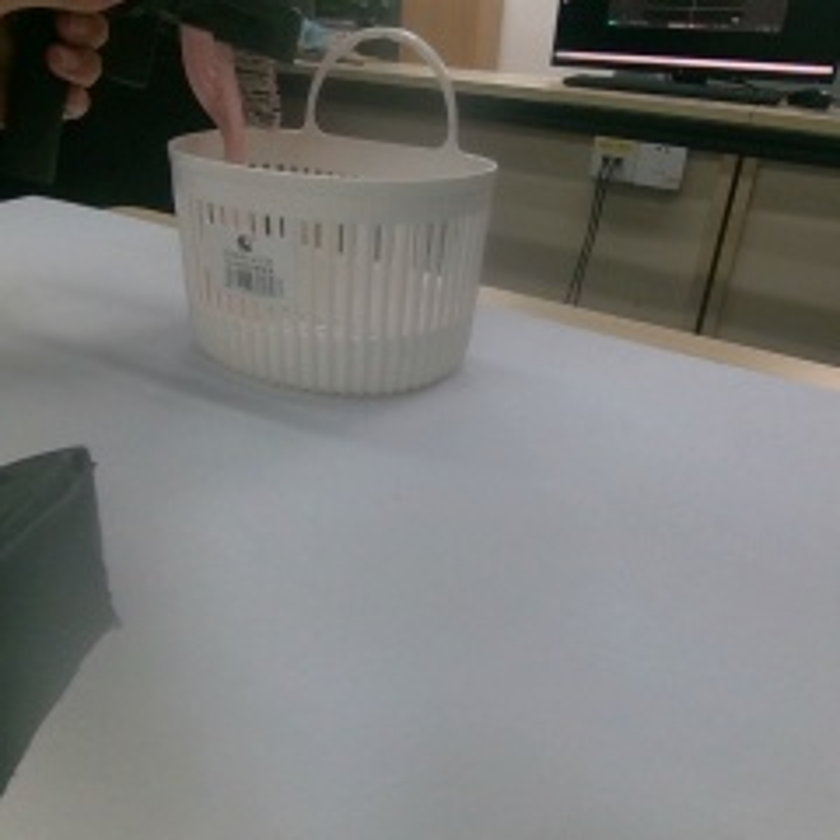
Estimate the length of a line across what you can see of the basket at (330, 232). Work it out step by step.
Actual size ≈ 14.4 cm
Opposite edges: (182, 235), (491, 197)
Apparent size = √((491 − 182)² + (235 − 197)²) = 311 px
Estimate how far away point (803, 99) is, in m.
1.46
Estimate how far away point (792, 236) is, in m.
1.36
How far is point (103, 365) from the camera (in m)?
0.37
